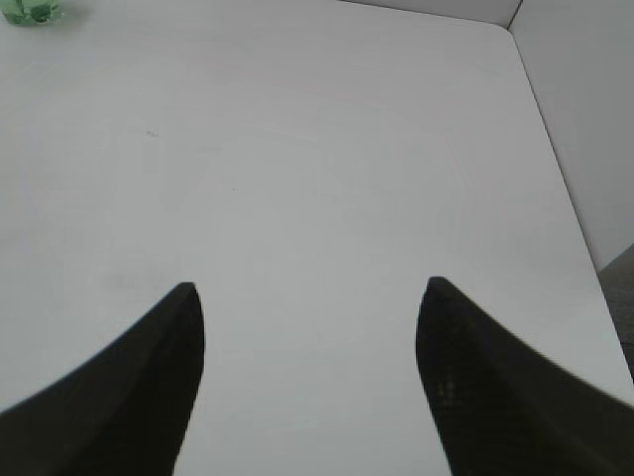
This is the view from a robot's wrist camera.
At what distance from the camera does the surface at column 560, row 157 appear?
A. 51.6 cm
B. 190.0 cm
C. 99.0 cm
A
Where along the depth axis is the surface at column 544, row 42, counting from the camera?
A. 56.4 cm
B. 120.2 cm
A
What's the distance to the surface at column 120, row 136 from the camera position?
A. 22.1 cm
B. 10.6 cm
C. 45.8 cm
C
